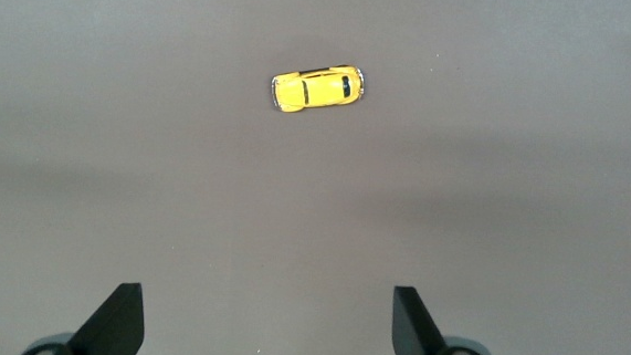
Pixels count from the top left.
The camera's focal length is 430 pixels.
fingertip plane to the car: 0.36 meters
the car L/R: right
